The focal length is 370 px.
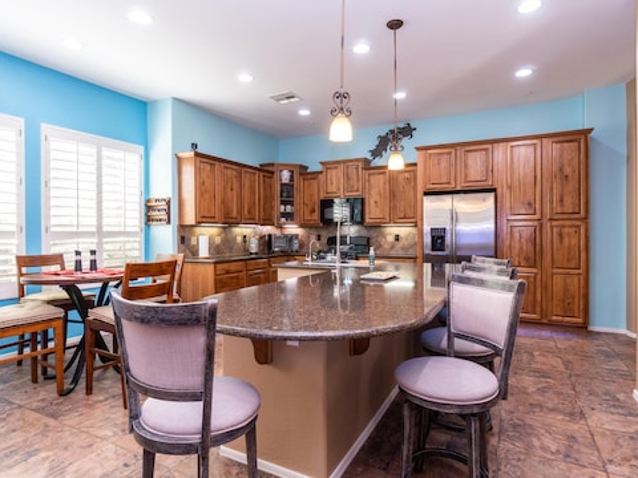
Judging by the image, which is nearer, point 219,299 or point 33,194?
point 219,299

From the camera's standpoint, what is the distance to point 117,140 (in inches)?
182

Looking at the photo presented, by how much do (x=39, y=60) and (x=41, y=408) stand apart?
133 inches

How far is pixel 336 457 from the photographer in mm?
1808

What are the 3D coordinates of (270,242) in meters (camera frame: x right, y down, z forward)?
(-0.90, 0.06, 6.83)

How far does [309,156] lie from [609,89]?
14.7 feet

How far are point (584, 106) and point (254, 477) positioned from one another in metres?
5.61

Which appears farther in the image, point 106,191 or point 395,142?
point 106,191

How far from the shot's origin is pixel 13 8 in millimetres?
2920

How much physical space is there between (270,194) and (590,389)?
203 inches

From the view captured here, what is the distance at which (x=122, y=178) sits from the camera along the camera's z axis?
15.4 ft

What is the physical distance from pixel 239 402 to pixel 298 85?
12.9ft

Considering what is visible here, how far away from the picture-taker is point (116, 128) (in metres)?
4.63

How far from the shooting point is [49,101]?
4006 millimetres

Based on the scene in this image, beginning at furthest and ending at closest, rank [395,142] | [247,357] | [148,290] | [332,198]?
[332,198] > [395,142] > [148,290] > [247,357]

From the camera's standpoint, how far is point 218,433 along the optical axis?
1.20m

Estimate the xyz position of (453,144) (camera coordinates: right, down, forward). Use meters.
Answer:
(1.88, -1.32, 5.05)

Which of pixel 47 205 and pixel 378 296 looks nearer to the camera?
pixel 378 296

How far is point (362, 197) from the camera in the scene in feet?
19.9

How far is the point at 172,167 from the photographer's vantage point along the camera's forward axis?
4889mm

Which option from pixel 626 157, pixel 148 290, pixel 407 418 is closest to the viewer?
pixel 407 418

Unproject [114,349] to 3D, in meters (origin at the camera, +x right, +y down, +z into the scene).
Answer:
(-1.79, 0.98, 3.27)

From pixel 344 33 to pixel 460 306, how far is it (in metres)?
2.65
